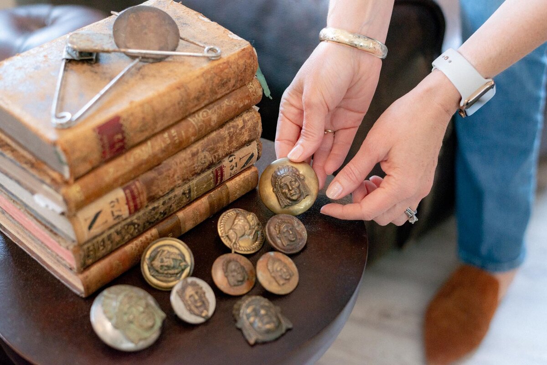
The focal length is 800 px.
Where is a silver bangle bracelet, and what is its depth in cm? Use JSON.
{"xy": [353, 41], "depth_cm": 72.4}
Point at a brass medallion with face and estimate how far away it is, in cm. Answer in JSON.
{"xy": [126, 318], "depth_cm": 58.8}
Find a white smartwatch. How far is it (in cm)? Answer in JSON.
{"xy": [465, 81], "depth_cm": 70.6}
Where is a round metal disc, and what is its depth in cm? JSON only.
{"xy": [146, 32], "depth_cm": 63.6}
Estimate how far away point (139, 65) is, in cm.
63.4
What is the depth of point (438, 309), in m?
1.020
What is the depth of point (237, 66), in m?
0.658
